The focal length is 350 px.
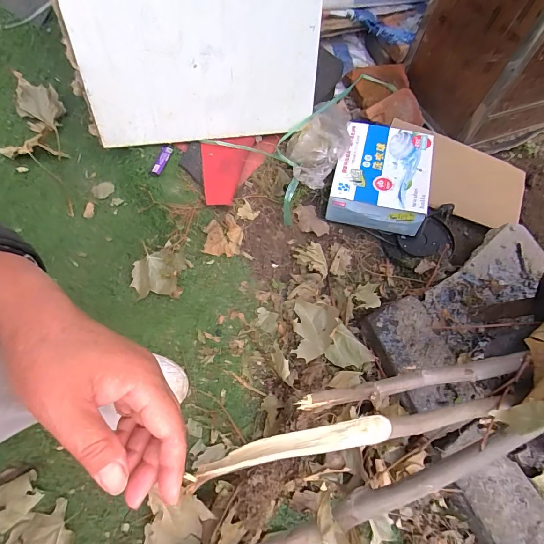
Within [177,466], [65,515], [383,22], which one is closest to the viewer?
[177,466]

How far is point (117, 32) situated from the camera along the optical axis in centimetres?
63.5

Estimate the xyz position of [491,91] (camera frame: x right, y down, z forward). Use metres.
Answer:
(0.484, -0.398, 0.775)

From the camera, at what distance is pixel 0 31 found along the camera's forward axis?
3.079ft

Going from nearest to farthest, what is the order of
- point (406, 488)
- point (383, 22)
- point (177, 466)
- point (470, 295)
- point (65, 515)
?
1. point (177, 466)
2. point (406, 488)
3. point (65, 515)
4. point (470, 295)
5. point (383, 22)

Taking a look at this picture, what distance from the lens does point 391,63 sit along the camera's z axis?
0.962 meters

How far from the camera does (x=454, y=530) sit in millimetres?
592

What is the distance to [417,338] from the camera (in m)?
0.638

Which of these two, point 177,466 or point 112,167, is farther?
point 112,167

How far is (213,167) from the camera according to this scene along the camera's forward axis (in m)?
0.755

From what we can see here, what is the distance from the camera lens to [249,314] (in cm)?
68.8

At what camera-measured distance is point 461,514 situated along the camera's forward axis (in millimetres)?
570

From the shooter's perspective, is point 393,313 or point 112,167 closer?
point 393,313

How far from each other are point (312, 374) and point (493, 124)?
2.587 feet

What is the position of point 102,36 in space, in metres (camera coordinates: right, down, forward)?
(-0.302, -0.420, 0.625)

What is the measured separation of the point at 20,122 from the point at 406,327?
3.238 ft

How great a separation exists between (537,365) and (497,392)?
0.055 meters

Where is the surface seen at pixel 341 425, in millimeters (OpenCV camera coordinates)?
(79, 175, 399)

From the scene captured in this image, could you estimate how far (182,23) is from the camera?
0.678 metres

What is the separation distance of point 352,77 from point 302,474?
3.035 ft

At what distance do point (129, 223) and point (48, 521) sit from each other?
1.793ft

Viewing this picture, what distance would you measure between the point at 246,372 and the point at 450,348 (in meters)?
0.373

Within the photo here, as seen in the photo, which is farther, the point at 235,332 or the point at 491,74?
the point at 491,74
